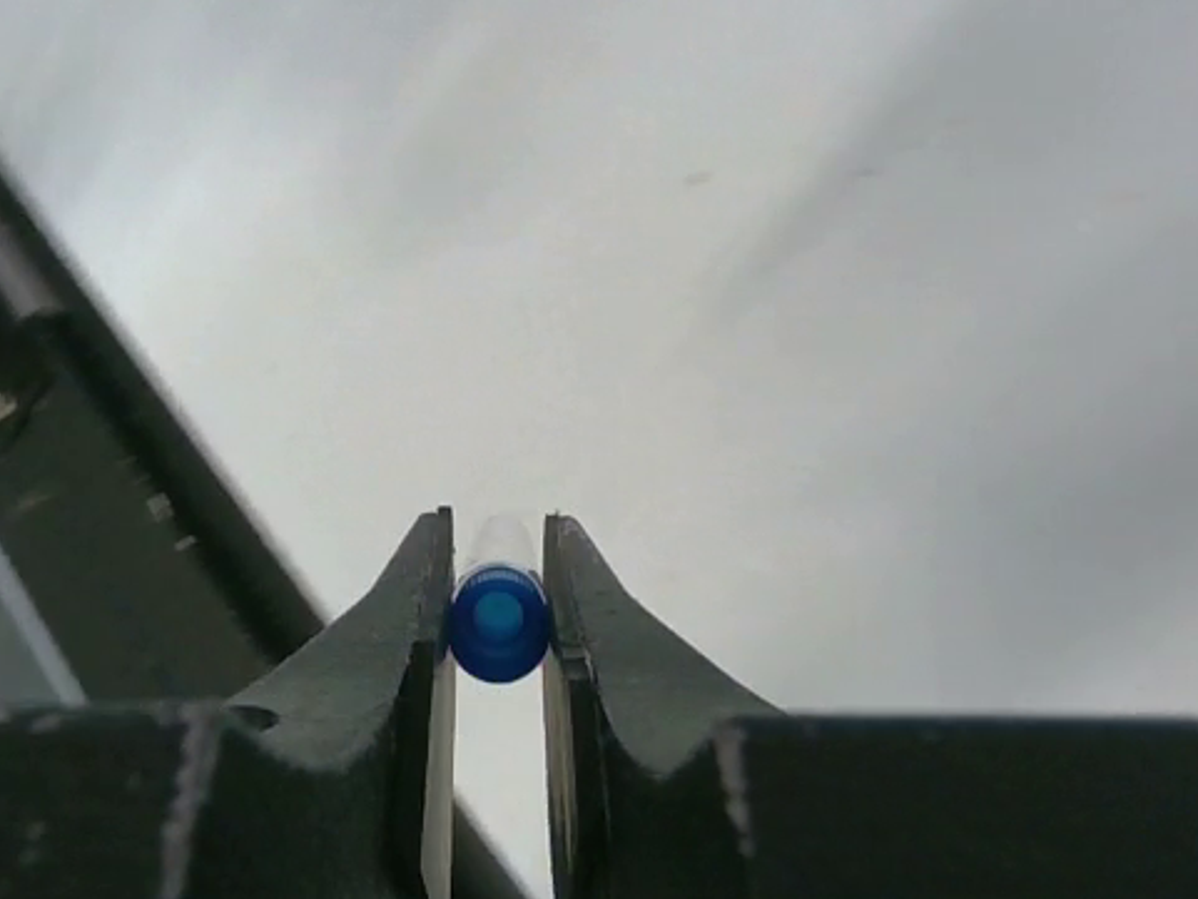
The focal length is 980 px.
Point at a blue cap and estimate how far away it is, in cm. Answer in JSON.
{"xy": [501, 626], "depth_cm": 11.7}
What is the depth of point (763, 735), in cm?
3.4
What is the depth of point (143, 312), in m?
0.506
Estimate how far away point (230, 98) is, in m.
0.477
